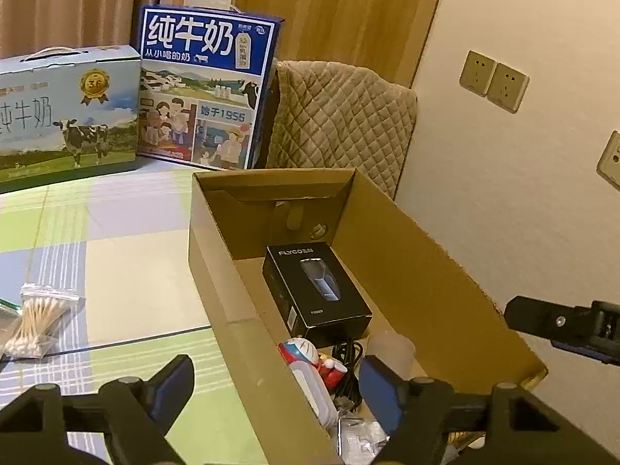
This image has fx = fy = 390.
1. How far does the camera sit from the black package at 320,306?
approx. 39.5 cm
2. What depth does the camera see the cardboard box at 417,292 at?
approx. 40.8 cm
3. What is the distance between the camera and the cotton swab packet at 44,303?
approx. 35.8 cm
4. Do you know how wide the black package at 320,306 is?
approx. 8.9 cm
